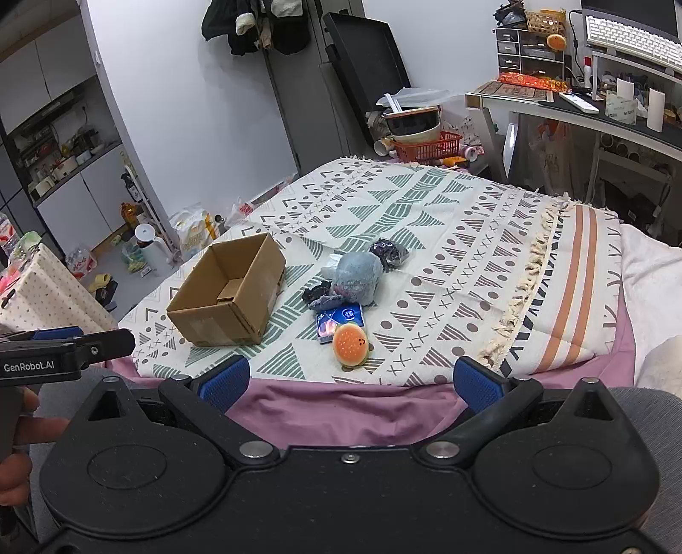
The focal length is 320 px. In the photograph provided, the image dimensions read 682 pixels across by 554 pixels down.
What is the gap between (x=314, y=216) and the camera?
2.585 feet

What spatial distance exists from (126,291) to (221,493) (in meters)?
2.044

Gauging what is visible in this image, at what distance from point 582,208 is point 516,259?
259 millimetres

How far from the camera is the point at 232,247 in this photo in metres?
0.620

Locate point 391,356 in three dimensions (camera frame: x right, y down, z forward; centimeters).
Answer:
(5.8, 10.6, 43.6)

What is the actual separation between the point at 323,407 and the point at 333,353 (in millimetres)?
86

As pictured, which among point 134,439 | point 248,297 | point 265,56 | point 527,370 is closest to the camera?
point 134,439

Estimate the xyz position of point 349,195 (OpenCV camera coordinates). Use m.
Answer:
(-0.001, -0.223, 0.816)

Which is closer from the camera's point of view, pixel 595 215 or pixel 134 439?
pixel 134 439

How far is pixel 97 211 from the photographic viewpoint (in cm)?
199.7

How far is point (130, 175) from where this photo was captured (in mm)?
1472

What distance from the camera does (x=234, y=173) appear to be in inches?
66.84

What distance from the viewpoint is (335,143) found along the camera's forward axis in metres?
1.689

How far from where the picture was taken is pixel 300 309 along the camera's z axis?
1.798ft

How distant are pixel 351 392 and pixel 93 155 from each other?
111.54 inches

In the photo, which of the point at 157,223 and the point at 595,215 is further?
the point at 157,223

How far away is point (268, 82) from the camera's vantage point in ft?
5.312

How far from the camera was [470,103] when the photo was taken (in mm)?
646

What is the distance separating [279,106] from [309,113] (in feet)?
0.848

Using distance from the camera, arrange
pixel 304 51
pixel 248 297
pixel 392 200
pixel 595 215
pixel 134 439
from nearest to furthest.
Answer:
pixel 134 439 → pixel 248 297 → pixel 595 215 → pixel 392 200 → pixel 304 51

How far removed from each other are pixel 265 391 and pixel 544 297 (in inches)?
17.37

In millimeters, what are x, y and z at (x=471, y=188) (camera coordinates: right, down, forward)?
(287, -217, 693)

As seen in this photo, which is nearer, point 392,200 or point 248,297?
point 248,297
